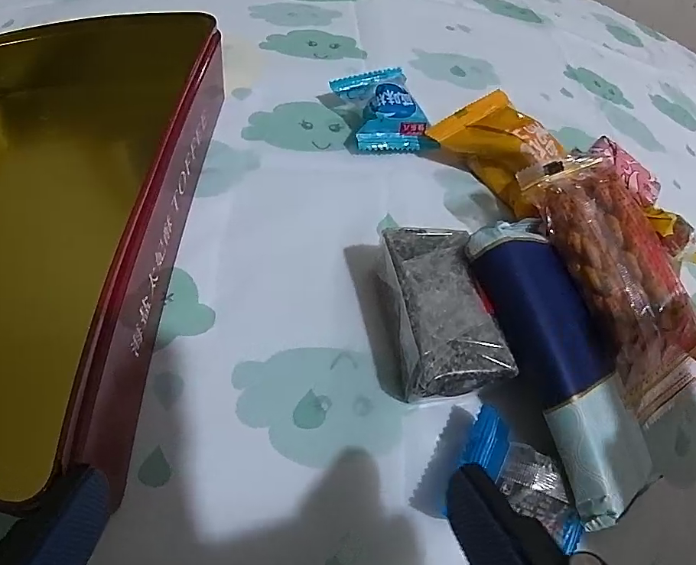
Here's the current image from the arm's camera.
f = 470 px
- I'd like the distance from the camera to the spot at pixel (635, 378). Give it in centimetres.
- 16.5 centimeters.
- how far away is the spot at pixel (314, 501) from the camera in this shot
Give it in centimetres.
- 14.5 centimeters.
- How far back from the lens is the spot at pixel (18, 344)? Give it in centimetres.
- 15.7 centimeters.
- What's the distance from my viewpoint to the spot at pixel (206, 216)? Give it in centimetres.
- 19.9 centimeters.
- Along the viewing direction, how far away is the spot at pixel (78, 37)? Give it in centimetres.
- 20.8 centimeters.
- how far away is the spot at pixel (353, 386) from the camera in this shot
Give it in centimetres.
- 16.9 centimeters.
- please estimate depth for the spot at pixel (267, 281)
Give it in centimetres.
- 18.6 centimeters.
